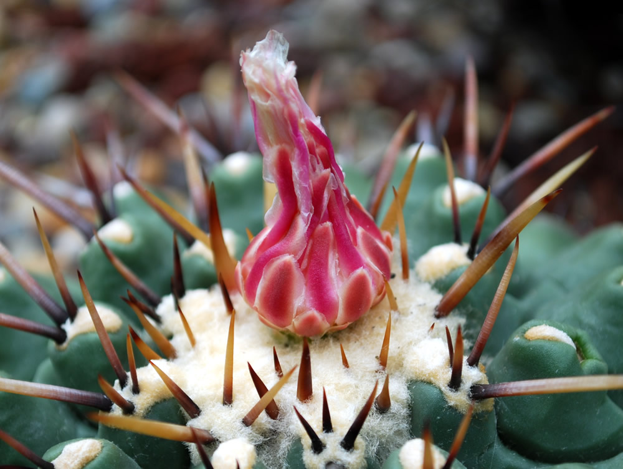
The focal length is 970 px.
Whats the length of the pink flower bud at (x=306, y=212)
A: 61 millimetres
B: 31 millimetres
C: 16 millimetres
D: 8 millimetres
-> B
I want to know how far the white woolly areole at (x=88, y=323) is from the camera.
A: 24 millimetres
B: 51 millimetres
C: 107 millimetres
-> C
